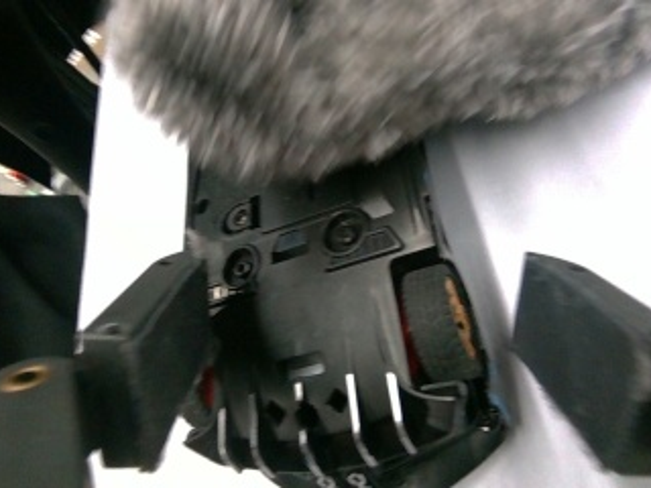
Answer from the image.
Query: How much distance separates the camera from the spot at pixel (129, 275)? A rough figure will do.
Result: About 6in from the camera.
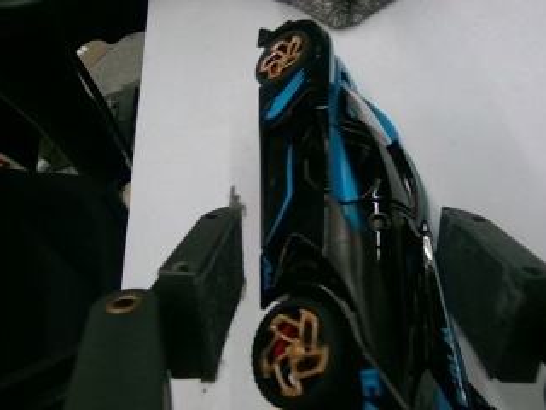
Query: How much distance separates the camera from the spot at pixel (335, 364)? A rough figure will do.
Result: About 3in from the camera.
